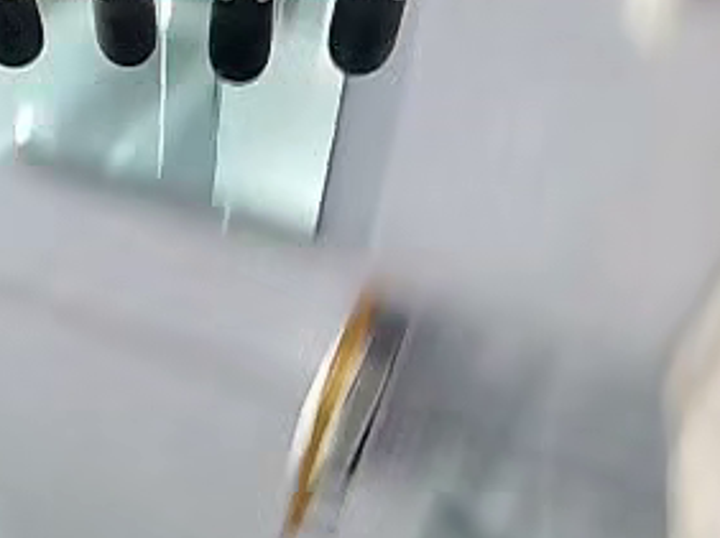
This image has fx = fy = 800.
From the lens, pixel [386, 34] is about 6.7 inches away.
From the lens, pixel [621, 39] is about 24.7 inches away.
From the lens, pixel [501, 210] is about 29.4 inches away.
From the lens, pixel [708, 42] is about 24.1 inches away.
